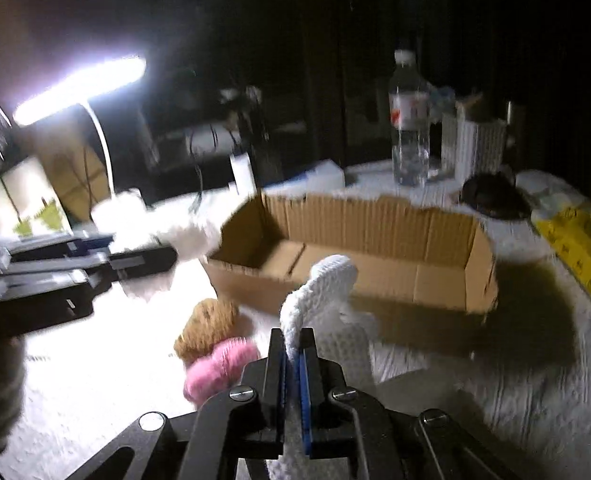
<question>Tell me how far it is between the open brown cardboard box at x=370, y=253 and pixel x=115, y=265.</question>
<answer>approx 26.6 cm</answer>
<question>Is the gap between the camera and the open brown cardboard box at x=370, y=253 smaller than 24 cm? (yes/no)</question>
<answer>no</answer>
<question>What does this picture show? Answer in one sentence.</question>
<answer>A black robot gripper holds a white knitted or woven cloth in front of an open cardboard box on a white-covered table.</answer>
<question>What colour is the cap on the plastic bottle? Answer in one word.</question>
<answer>White</answer>
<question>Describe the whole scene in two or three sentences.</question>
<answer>An open, empty-looking cardboard box sits on a table with a wrinkled white covering, with a brown and a pink fuzzy item beside it. A black gripper in the foreground holds a white textured cloth, and another black robot arm reaches in from the left. Behind the box are a clear plastic bottle and other items, with a bright lamp at the upper left and a dark background.</answer>
